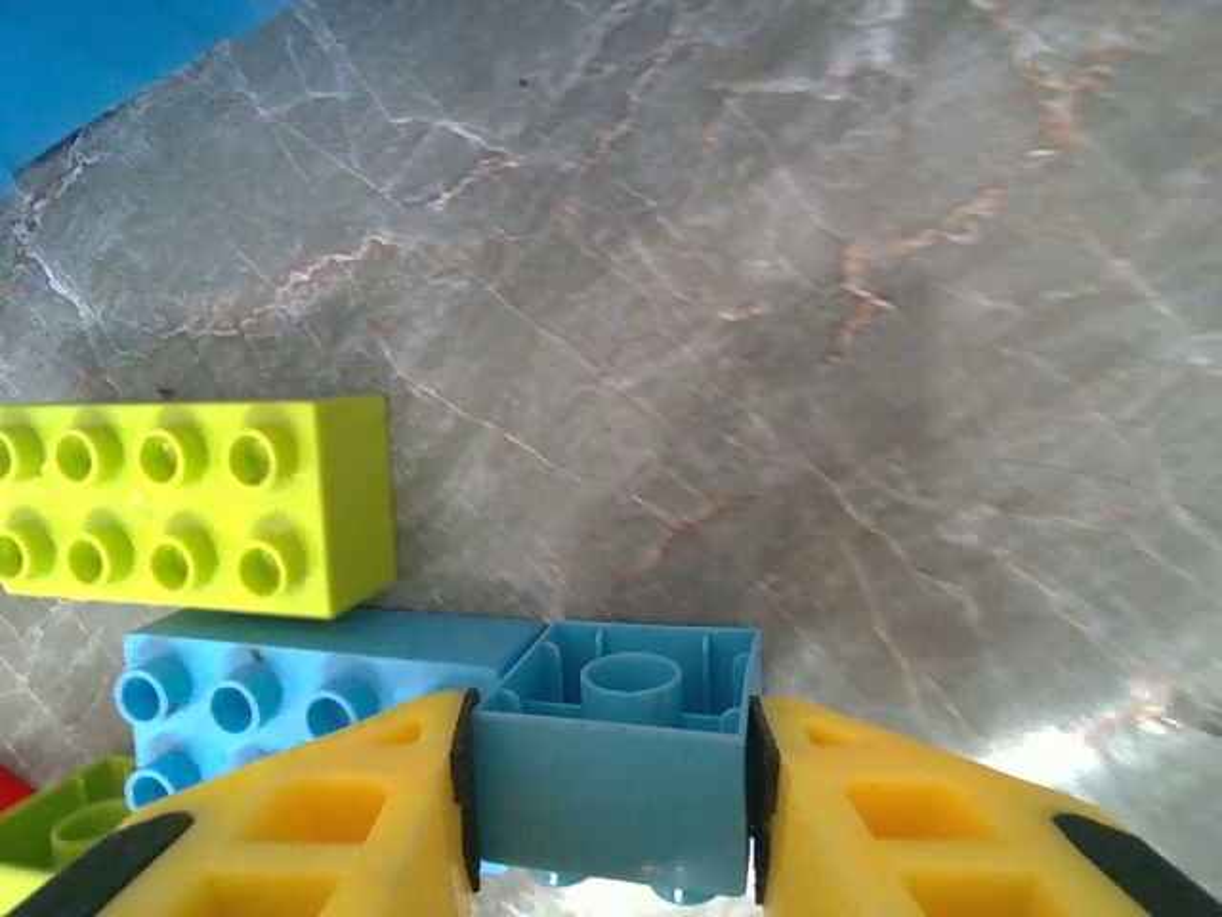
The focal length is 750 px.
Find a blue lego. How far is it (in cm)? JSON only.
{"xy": [613, 730], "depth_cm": 8.0}
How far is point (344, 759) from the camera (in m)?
0.073
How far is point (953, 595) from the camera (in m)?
0.104
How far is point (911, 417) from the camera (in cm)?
10.2
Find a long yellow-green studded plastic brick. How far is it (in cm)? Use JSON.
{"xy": [218, 505], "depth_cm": 11.1}
